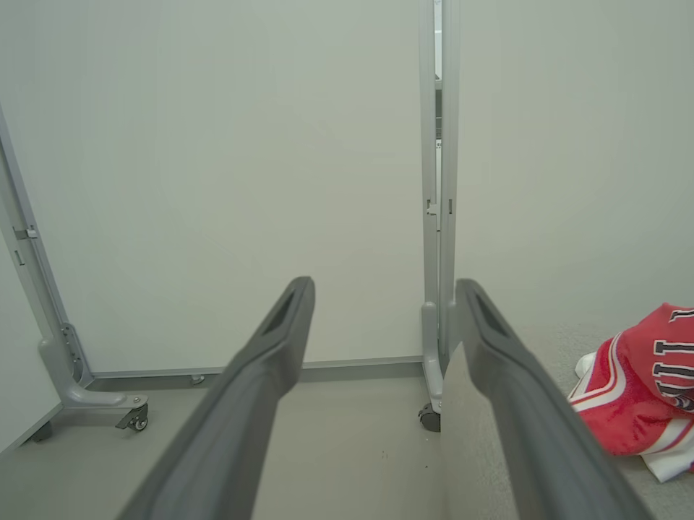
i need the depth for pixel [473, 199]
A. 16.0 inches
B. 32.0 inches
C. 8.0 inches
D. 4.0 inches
B
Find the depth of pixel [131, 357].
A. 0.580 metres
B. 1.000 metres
B
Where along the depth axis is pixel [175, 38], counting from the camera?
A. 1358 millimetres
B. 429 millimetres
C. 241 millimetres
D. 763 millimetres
D
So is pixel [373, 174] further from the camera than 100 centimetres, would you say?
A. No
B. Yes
A
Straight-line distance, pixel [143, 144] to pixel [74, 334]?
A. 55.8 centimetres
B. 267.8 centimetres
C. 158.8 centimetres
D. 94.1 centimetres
A
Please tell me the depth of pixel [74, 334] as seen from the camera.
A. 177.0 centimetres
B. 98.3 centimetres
B
